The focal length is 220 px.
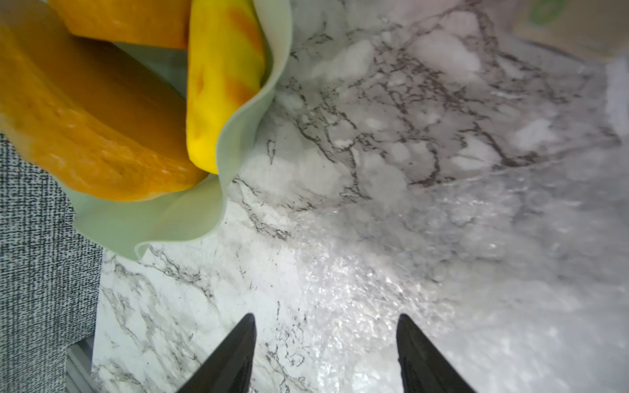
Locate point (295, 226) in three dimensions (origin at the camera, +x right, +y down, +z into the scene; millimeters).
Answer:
(-17, 17, 147)

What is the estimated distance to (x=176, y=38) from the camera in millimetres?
101

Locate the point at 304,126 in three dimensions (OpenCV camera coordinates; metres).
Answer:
(-0.010, -0.044, 0.142)

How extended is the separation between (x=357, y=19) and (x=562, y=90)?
0.101m

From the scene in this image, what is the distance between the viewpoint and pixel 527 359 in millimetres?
104

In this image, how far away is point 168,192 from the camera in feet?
0.399

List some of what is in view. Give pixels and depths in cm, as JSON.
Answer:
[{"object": "green dish", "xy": [170, 224], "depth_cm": 11.4}]

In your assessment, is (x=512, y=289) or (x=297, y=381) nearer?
(x=512, y=289)

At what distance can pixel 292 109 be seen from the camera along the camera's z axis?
144mm

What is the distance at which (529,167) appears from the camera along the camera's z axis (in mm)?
99

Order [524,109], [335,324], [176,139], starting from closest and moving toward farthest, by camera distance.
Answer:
[524,109]
[176,139]
[335,324]

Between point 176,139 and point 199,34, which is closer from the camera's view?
point 199,34

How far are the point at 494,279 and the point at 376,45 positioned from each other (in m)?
0.128

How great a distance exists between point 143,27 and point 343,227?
13.0 cm

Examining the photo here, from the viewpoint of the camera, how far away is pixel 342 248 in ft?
0.448

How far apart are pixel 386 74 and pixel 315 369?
0.181 m

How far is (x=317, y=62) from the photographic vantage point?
134mm

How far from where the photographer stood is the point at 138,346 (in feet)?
0.806
